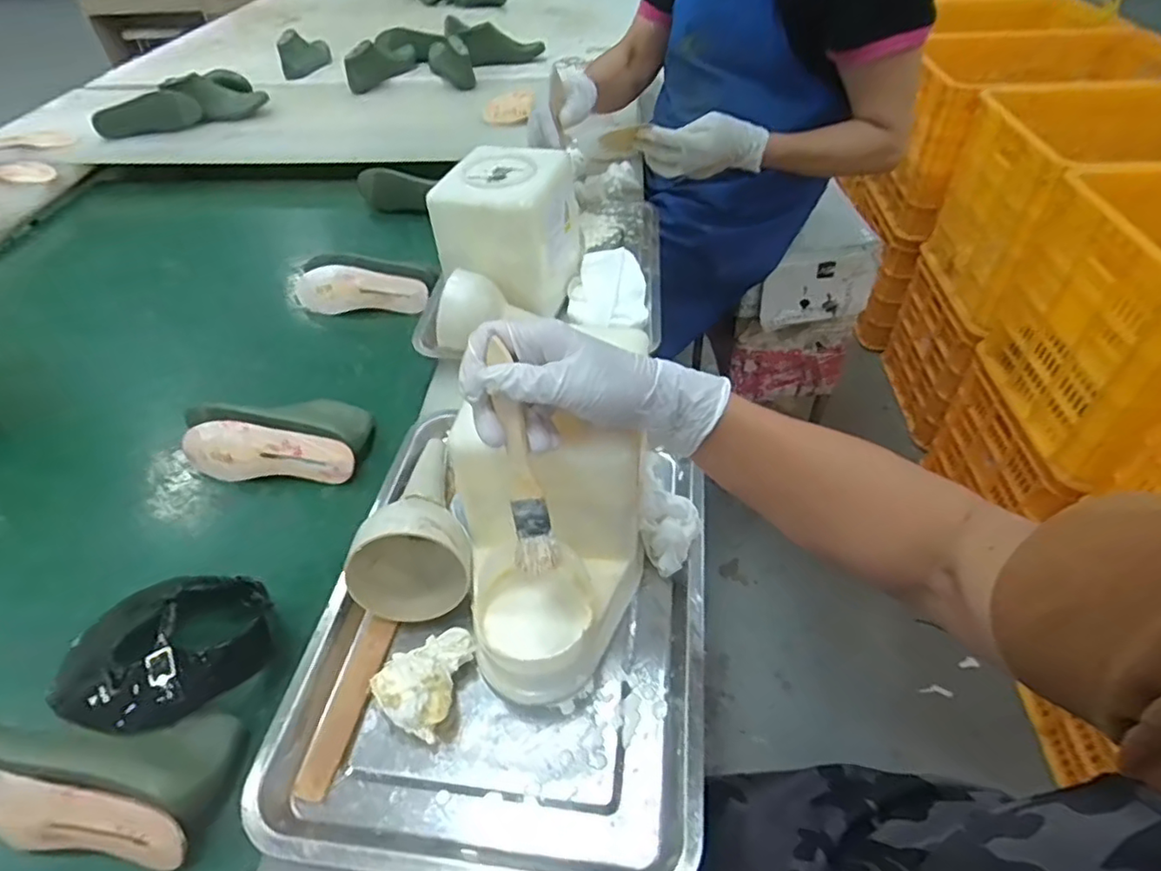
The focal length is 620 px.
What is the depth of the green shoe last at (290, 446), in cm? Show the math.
Edges: (182, 439), (370, 444)
Real span ≈ 20.9 cm
Span in the image = sqrt((370 - 182)^2 + (444 - 439)^2) = 188 px
Distance = focal length * real span / span in the image = 620 * 20.9 / 188 = 68.9 cm
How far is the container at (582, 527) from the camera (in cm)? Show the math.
Edges: (555, 415), (551, 706)
Real span ≈ 20.3 cm
Span in the image = sqrt((555 - 551)^2 + (706 - 415)^2) = 291 px
Distance = focal length * real span / span in the image = 620 * 20.3 / 291 = 43.3 cm
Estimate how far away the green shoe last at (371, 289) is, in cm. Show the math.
Edges: (289, 284), (434, 284)
Real span ≈ 20.9 cm
Span in the image = 434 - 289 = 145 px
Distance = focal length * real span / span in the image = 620 * 20.9 / 145 = 89.4 cm
